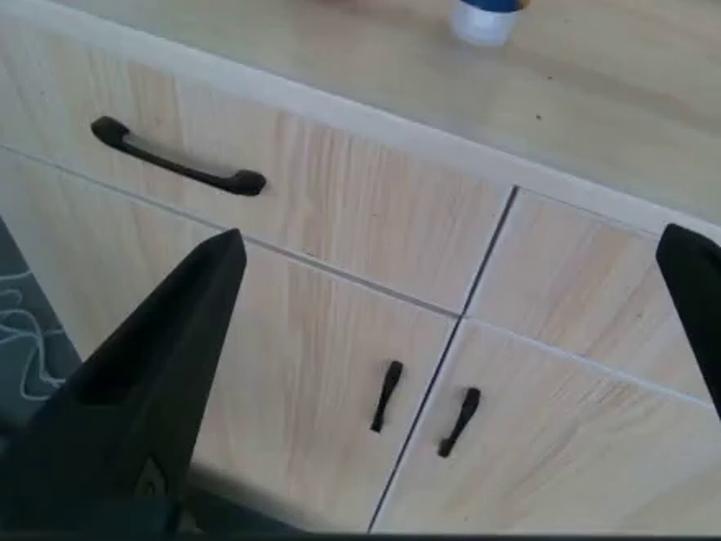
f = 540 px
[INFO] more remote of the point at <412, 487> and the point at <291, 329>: the point at <412, 487>
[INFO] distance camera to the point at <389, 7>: 15.5 inches
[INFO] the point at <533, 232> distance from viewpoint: 12.6 inches
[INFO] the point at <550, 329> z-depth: 15.1 inches
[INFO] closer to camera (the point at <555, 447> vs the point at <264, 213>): the point at <264, 213>
